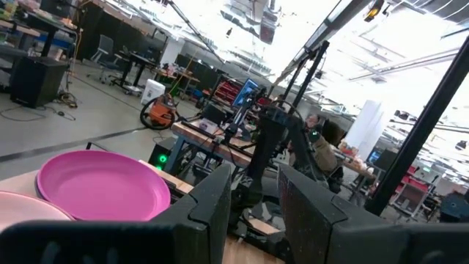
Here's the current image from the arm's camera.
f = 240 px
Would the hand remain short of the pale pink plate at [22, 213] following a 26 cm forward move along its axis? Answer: no
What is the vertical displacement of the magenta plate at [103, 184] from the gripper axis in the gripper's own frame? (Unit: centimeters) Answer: down 16.3 cm
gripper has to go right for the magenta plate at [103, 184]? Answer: no
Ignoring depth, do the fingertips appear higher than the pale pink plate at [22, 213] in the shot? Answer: yes
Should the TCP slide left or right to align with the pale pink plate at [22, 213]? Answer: left
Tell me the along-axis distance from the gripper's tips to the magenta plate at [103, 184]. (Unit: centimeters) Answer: 25.2 cm
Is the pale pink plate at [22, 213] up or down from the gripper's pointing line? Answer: down
